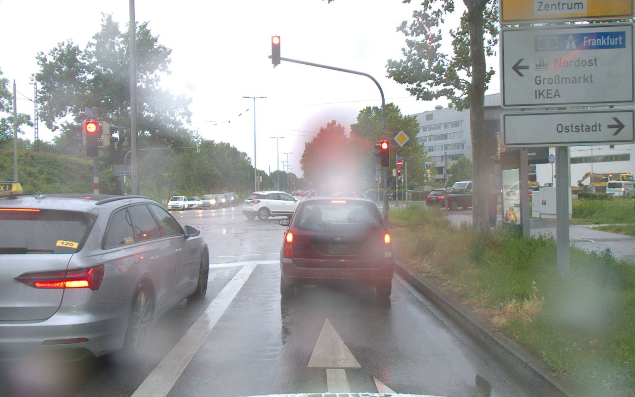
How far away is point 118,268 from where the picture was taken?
4.35m

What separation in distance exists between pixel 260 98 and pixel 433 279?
45121 mm

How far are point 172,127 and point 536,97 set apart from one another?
206ft

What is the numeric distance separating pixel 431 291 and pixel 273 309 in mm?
2471

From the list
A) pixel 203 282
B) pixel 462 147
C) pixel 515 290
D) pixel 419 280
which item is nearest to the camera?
pixel 515 290

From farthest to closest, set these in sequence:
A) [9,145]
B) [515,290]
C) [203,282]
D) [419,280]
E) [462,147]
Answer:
[9,145], [419,280], [462,147], [203,282], [515,290]

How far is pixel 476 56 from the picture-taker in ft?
26.6

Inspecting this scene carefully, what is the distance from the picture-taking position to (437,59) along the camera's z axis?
26.9 feet

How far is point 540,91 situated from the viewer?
26.1ft

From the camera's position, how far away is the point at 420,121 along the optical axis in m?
8.40

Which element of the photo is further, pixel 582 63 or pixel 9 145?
pixel 9 145

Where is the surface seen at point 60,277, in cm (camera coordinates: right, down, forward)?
(-196, 58, 398)

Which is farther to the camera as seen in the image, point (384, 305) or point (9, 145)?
point (9, 145)

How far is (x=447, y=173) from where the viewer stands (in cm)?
835

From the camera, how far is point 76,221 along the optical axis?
4080mm

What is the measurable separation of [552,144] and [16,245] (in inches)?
277

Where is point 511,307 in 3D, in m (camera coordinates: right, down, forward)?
(2.25, 1.28, 6.38)

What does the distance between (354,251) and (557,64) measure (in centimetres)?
404

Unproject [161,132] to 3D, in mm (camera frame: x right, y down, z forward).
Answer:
(-19585, -7325, 64890)

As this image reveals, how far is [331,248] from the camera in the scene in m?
7.29

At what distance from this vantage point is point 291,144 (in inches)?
288

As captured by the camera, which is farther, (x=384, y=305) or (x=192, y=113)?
(x=192, y=113)

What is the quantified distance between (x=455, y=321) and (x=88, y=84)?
65.6 m
